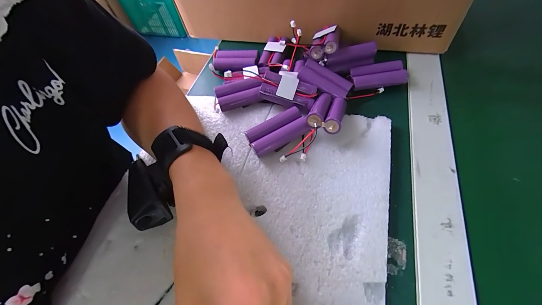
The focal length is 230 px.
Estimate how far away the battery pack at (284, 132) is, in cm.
25.8
